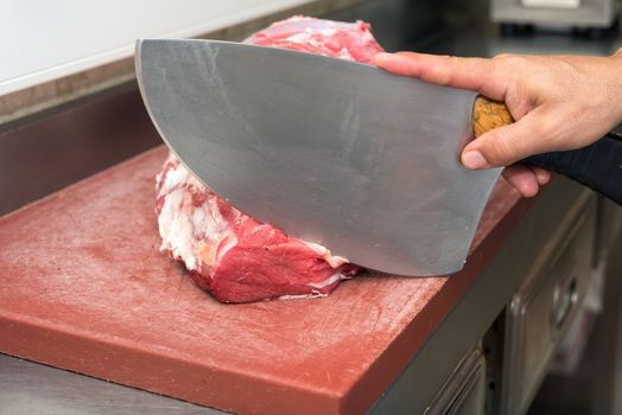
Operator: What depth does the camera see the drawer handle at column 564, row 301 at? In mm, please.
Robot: 1467 millimeters
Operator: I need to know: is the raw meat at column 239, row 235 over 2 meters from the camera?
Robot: nope
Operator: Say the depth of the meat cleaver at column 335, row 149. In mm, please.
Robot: 1045 millimeters
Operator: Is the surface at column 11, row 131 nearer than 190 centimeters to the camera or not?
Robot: yep
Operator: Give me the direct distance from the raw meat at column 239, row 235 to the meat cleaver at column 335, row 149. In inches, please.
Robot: 4.0 inches
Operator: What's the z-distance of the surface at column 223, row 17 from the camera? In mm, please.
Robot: 1436 millimeters
